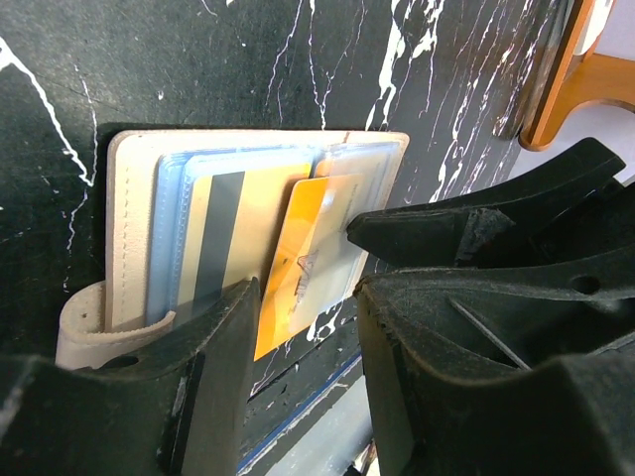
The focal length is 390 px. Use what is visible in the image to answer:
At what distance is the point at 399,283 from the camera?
0.479 ft

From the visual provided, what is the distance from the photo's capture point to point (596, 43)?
20.84 inches

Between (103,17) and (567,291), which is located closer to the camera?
(103,17)

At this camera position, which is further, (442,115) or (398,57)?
(442,115)

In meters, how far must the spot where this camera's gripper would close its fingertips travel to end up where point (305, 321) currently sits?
0.06

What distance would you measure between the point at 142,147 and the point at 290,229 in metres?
0.07

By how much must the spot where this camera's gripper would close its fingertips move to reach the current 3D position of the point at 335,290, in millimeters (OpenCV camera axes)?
(16, 8, 67)

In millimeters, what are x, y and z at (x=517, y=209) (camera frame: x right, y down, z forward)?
(95, -14, 177)

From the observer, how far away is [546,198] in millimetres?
174

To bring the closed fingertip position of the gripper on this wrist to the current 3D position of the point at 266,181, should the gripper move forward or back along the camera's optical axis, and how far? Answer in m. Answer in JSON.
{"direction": "back", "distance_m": 0.018}

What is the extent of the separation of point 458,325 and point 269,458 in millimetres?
210

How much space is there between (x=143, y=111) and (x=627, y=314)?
17.0 cm

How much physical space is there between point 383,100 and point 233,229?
101 millimetres

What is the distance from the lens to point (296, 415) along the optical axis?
30.2cm

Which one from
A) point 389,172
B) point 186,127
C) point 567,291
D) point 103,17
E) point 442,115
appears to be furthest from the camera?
point 442,115

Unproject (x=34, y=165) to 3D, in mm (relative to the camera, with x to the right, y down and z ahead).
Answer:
(-56, -15, 78)

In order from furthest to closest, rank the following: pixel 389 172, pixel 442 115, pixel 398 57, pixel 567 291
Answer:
pixel 442 115 > pixel 389 172 > pixel 398 57 > pixel 567 291

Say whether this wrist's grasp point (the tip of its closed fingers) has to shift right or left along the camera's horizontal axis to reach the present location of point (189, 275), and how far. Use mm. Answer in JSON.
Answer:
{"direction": "left", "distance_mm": 36}

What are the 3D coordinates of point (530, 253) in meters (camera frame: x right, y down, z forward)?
(0.107, 0.006, 0.188)

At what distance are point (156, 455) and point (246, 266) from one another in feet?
0.28

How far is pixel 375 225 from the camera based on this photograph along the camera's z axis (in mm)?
181

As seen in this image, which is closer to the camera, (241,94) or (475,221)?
(241,94)

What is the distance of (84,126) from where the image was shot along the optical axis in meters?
0.08

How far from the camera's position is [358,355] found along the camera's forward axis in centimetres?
37.4

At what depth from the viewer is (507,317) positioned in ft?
0.50

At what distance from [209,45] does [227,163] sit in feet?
0.10

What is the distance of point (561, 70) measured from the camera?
0.41 m
